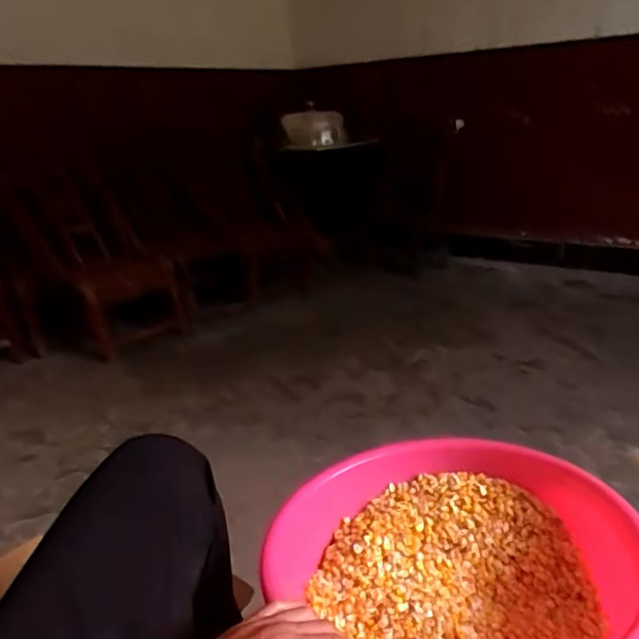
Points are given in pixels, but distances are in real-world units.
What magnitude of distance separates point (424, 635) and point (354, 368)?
137.7cm

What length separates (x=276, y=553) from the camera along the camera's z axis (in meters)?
0.544

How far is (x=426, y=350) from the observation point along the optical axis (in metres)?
1.944

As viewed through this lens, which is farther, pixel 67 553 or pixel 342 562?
pixel 342 562

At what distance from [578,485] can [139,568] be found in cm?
46.6

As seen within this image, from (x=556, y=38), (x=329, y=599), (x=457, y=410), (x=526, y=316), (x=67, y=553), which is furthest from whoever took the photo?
(x=556, y=38)

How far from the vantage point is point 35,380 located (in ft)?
6.908

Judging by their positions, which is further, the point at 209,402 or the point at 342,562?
the point at 209,402

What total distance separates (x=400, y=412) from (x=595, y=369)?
692mm

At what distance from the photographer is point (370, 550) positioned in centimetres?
59.9

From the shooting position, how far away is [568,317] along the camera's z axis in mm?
2020

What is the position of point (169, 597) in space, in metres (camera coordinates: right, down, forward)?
(-0.137, 0.256, 0.530)

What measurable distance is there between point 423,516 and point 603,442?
881 mm

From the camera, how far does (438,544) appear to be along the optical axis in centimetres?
61.1

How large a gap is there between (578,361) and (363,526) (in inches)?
56.30

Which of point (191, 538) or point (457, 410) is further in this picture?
point (457, 410)

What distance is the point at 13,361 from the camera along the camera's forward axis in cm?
224.3

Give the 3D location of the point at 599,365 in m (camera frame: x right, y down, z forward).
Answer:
(0.901, 0.144, 1.766)

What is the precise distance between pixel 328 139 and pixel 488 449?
240.1 centimetres

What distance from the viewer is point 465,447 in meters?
0.672

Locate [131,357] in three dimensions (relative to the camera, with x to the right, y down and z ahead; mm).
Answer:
(-641, 145, 2157)

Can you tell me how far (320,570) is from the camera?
1.972ft

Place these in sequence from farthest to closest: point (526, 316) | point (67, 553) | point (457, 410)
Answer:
point (526, 316) → point (457, 410) → point (67, 553)
